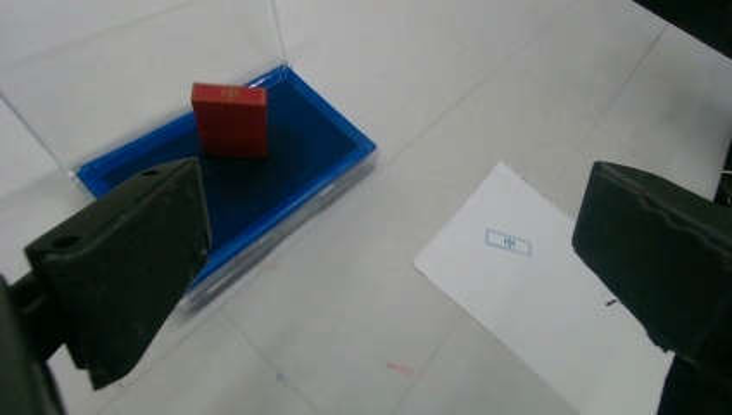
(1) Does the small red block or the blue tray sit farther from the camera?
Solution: The blue tray.
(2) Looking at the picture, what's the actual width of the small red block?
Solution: About 1.3 inches.
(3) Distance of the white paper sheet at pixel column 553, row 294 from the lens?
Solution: About 8.7 inches.
